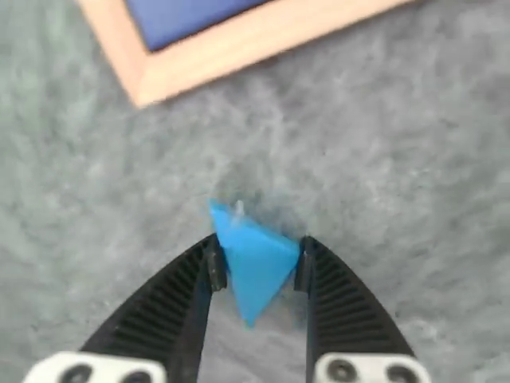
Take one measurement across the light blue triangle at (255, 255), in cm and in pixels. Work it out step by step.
Physical size ≈ 2.3 cm
Edge pixels: (227, 264), (298, 243)
Apparent size = √((298 − 227)² + (264 − 243)²) = 74 px
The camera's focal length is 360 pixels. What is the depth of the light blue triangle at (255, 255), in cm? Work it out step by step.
Distance from the camera = focal length × physical size / apparent size = 360 × 2.3 / 74 = 11.2 cm
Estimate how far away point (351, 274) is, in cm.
10.2
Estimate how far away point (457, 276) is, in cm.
12.3
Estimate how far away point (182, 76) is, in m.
0.089
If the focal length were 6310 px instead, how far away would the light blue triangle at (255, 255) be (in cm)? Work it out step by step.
Distance from the camera = focal length × physical size / apparent size = 6310 × 2.3 / 74 = 196.1 cm
